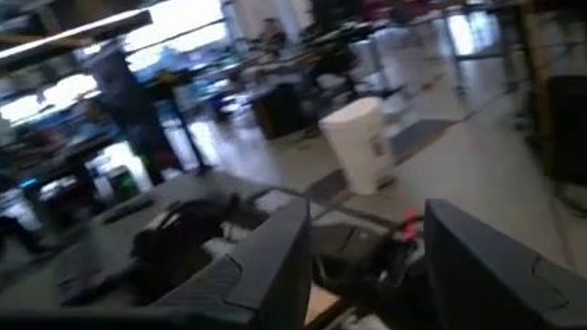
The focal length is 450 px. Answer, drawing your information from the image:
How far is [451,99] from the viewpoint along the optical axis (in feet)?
14.13

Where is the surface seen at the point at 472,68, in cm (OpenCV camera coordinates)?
(187.8, -101.1, 457.5)

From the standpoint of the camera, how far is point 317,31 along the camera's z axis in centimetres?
475.1

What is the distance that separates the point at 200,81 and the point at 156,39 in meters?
0.68

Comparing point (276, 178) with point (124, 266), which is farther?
point (276, 178)

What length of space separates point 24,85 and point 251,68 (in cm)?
231.2

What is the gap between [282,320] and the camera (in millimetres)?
73

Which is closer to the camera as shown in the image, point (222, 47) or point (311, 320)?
point (311, 320)

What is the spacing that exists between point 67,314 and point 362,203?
3073 millimetres

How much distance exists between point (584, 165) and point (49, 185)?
3.62 metres

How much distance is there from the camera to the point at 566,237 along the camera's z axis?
2033mm

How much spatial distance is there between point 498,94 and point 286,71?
7.249ft

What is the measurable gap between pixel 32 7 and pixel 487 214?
16.658ft

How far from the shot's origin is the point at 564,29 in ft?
10.80

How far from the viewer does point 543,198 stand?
235.6cm

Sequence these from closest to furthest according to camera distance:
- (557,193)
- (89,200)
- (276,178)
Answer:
(557,193)
(89,200)
(276,178)

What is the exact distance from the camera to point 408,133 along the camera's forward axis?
391.5cm

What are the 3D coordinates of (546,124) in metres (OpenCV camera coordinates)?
(1.335, -0.215, 2.288)

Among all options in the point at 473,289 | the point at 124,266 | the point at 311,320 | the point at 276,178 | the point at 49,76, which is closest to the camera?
the point at 473,289

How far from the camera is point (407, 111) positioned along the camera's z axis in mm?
4438

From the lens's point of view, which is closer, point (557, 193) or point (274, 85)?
point (557, 193)

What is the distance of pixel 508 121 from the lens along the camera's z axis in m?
3.38

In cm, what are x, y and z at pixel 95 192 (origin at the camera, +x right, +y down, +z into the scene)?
(-149.2, 19.8, 356.4)
